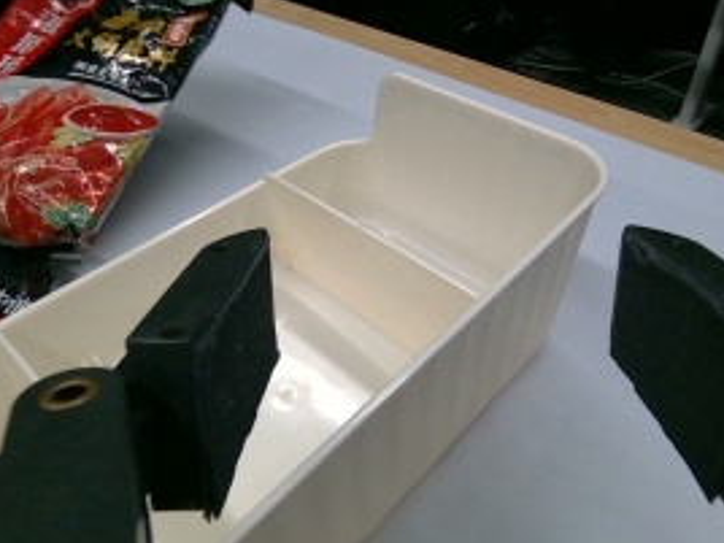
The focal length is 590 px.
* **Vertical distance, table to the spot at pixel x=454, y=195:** 0.045 m
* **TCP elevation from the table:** 0.137 m
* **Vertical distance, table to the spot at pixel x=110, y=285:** 0.045 m
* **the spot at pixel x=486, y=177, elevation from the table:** 0.062 m
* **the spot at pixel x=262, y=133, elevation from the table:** 0.000 m
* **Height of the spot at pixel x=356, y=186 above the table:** 0.027 m
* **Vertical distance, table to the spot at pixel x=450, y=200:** 0.041 m
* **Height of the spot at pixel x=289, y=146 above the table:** 0.000 m
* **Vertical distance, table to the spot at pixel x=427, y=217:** 0.024 m
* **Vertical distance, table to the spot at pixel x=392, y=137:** 0.061 m
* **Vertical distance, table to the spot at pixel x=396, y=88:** 0.086 m
